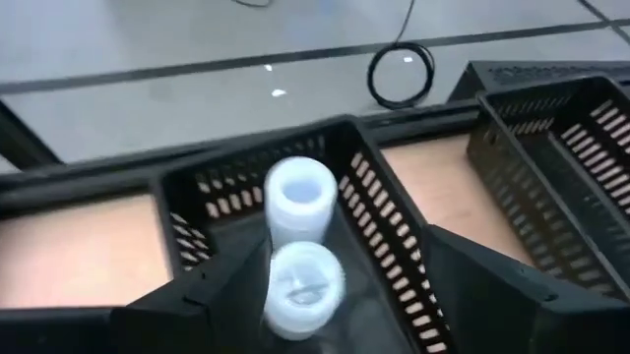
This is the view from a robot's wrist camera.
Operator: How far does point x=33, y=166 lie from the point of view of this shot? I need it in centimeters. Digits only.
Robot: 23.4
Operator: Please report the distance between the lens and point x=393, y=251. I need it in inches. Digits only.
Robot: 6.7
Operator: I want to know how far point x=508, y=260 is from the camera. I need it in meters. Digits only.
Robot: 0.076
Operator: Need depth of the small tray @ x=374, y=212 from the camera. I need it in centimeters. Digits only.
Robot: 17.7
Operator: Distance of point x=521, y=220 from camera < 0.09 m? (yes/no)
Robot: no
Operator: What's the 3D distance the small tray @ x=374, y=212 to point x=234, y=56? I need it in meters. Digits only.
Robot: 1.517
